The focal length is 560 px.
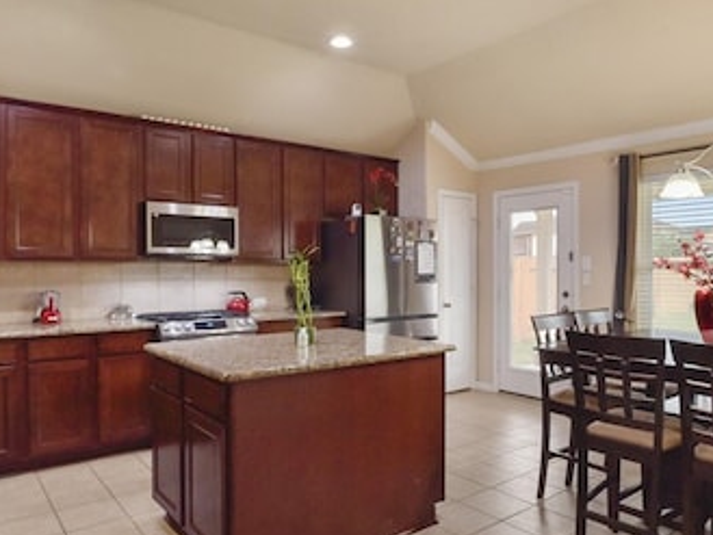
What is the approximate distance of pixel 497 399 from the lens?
5358mm

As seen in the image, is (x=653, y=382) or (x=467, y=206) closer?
(x=653, y=382)

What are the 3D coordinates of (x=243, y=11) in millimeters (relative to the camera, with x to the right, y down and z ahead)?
(-720, -1627, 3502)

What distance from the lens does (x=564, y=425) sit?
14.7 ft

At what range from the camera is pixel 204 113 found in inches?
175

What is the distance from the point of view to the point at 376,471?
2.59 m

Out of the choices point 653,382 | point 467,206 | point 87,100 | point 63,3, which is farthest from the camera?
point 467,206

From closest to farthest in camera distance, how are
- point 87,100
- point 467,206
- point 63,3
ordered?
point 63,3, point 87,100, point 467,206

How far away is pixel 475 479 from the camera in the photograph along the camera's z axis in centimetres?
344

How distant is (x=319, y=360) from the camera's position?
2.33m

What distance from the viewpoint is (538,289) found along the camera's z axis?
530 centimetres

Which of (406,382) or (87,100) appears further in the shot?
(87,100)

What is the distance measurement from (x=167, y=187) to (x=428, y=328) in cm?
255

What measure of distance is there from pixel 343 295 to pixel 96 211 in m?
2.09

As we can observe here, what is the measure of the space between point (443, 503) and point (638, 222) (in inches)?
112

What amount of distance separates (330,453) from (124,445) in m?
2.06

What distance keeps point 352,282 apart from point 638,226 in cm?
235

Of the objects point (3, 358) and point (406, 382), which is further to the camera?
point (3, 358)

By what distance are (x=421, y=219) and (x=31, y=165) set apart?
3.17m

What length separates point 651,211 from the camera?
4617 millimetres

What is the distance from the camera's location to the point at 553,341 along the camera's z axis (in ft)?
12.4

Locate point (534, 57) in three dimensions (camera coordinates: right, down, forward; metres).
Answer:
(1.31, -1.56, 4.15)

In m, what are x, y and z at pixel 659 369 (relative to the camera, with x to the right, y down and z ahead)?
(1.19, 0.40, 2.26)
